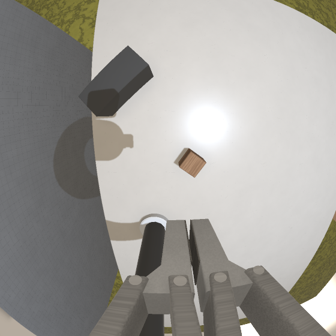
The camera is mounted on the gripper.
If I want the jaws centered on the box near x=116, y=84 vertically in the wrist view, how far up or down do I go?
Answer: Up by 13.6 centimetres.
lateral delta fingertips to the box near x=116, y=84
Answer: Left by 10.6 centimetres.
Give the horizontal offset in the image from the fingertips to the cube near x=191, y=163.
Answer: Right by 4.1 centimetres.
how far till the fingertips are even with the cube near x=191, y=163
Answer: About 28.2 centimetres.
